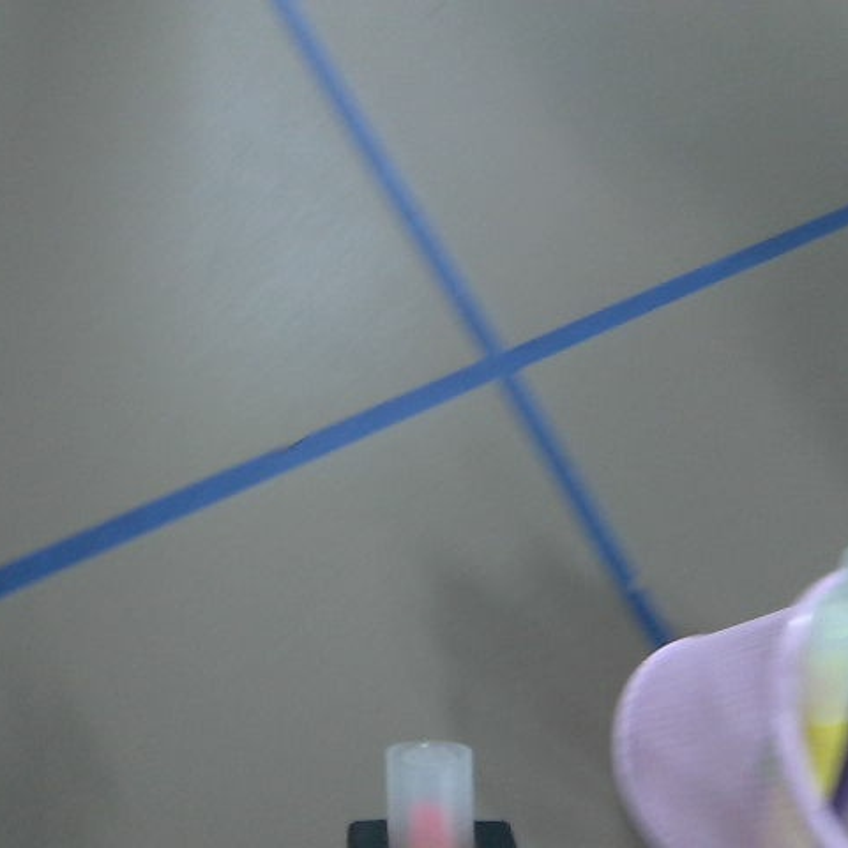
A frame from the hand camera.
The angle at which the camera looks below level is 65 degrees.
